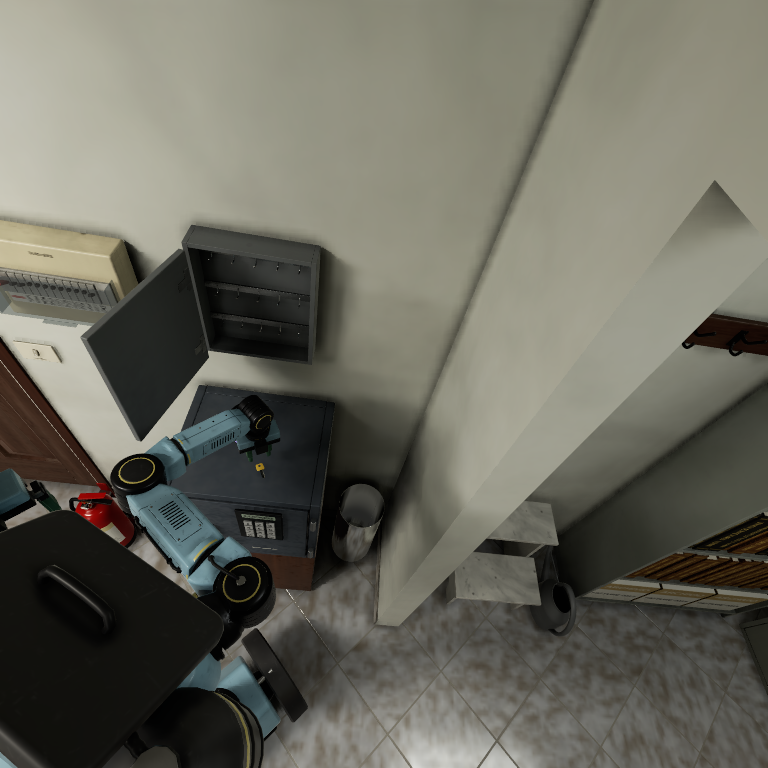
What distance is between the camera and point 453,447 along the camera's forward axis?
3.726 ft

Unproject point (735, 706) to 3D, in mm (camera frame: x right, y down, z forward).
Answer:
(1668, 1530, 2098)

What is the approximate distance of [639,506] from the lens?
71.65 inches

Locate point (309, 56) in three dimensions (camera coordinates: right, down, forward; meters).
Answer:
(-0.128, -0.561, 0.757)

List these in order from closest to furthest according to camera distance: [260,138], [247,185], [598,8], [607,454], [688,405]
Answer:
[598,8] → [260,138] → [247,185] → [688,405] → [607,454]

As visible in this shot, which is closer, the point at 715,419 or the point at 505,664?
the point at 715,419

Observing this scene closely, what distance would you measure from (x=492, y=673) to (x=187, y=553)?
181.6cm

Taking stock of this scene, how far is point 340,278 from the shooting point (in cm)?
112.4

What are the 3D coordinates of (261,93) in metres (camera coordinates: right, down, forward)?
(-0.223, -0.529, 0.805)

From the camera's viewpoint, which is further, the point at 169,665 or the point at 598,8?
the point at 598,8

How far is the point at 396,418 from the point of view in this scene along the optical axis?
1608mm

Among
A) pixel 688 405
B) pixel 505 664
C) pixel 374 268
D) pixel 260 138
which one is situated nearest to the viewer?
pixel 260 138

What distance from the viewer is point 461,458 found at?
1.05 metres

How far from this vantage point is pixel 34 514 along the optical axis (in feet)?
6.97

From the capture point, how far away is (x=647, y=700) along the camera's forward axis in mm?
2055

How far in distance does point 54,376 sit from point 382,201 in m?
1.30

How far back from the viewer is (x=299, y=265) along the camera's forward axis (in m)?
1.07

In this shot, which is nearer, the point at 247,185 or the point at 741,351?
the point at 247,185

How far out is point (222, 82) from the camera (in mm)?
794

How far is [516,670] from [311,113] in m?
2.32

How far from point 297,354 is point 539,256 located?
0.75 m

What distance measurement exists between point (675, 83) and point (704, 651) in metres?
2.76

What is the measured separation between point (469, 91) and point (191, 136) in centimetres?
53.8
